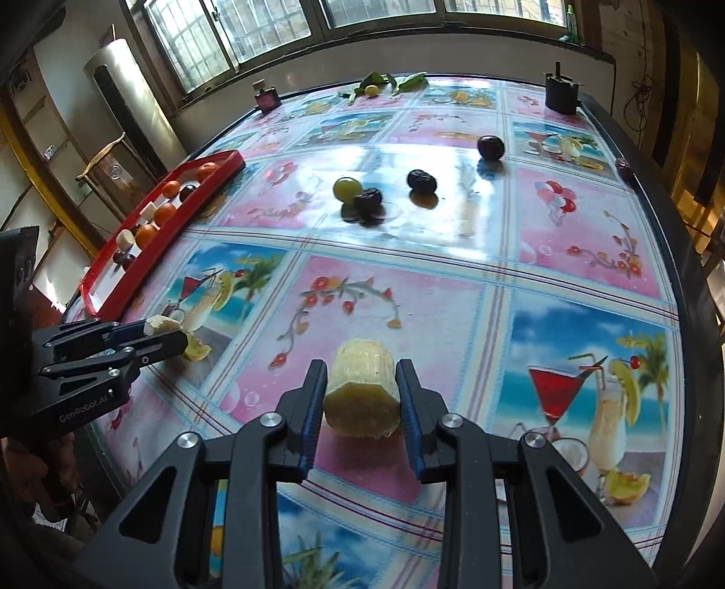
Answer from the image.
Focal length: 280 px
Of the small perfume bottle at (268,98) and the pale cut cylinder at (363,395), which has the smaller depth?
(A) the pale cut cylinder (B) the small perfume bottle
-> (A) the pale cut cylinder
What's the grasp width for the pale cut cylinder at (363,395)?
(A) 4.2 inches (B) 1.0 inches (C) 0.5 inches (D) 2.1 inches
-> (B) 1.0 inches
